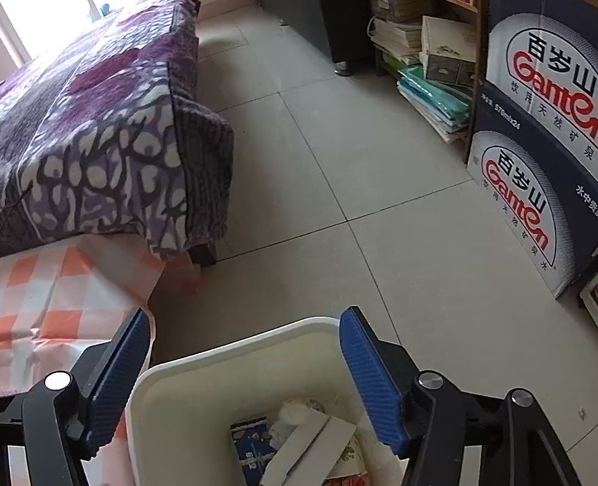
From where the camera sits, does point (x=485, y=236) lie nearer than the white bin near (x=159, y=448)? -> Nope
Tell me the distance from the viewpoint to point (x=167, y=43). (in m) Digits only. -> 0.600
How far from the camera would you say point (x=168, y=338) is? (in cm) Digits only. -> 58.3
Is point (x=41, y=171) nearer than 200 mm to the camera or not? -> Nope
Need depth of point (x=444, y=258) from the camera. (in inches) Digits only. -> 23.7
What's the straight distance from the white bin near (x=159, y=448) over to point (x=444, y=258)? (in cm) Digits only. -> 55.2
